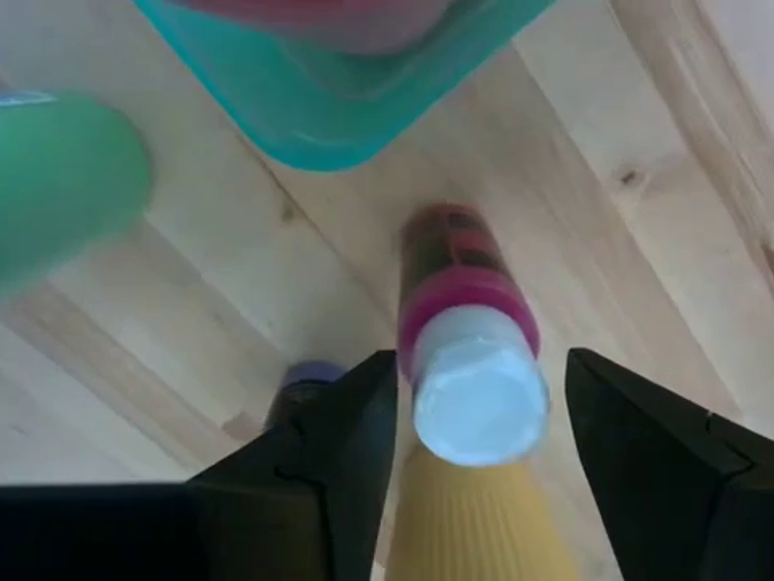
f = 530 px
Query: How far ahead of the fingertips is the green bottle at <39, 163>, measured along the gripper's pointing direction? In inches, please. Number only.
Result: 1.2
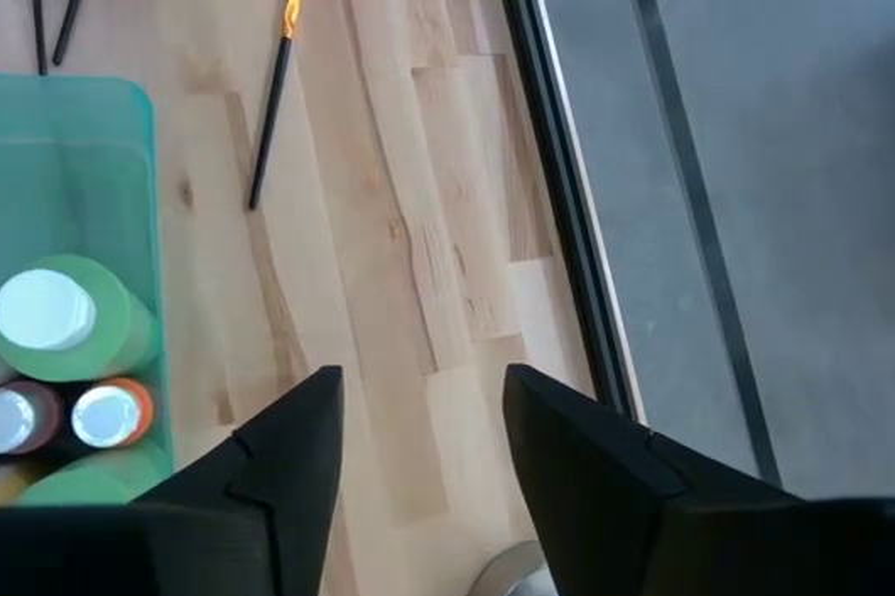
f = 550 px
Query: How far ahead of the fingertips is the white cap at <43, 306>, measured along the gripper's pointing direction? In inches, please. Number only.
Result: 3.0
